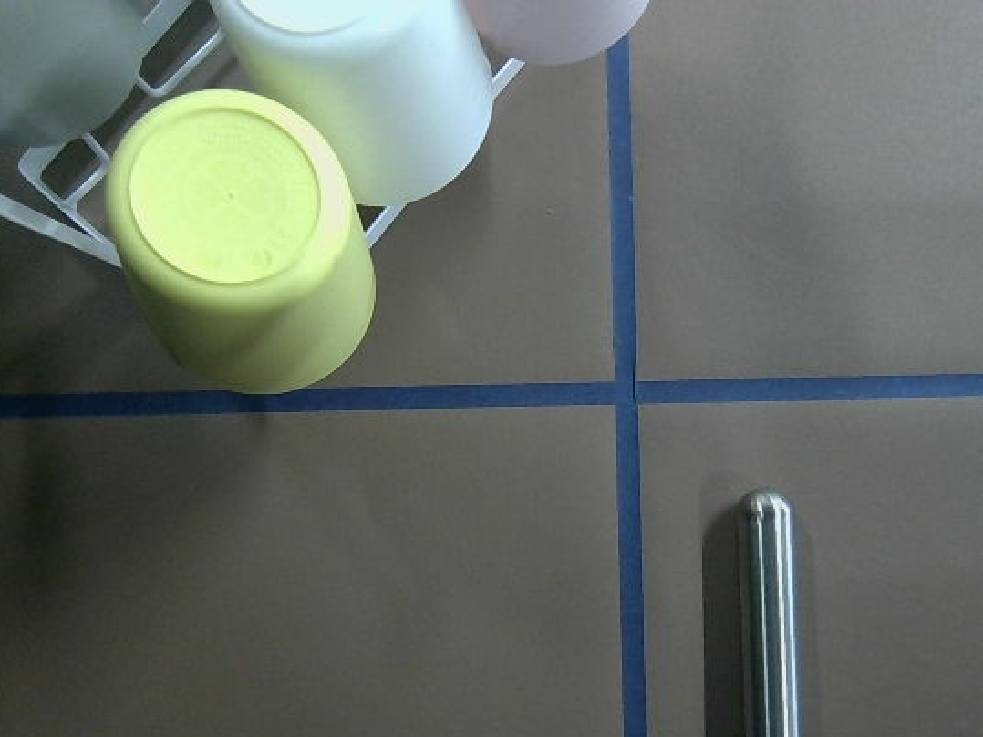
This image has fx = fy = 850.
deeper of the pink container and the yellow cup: pink container
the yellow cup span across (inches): 2
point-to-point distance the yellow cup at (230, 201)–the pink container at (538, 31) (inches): 5
